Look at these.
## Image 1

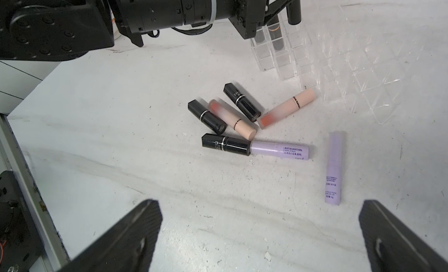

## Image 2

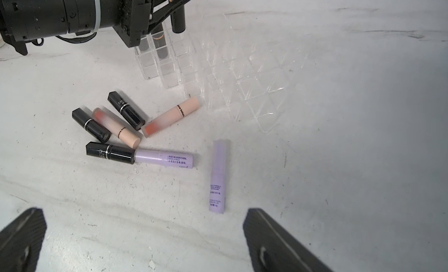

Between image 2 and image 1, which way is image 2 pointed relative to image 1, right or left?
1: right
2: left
1
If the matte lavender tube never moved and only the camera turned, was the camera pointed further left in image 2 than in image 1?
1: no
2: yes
1
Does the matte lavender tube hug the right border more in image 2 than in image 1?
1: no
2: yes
1
